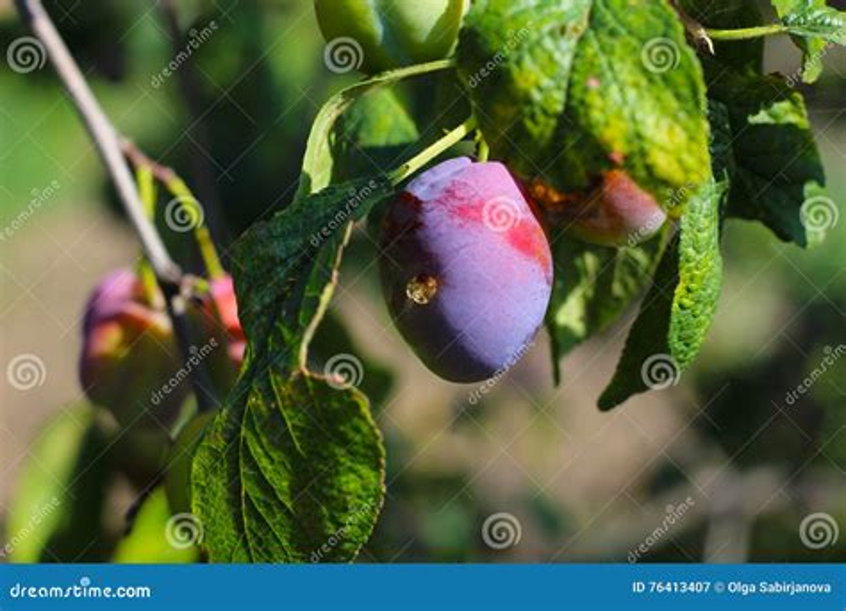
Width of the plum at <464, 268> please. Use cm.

Approximately 3.3cm

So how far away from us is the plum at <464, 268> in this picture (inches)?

Approximately 15.8in

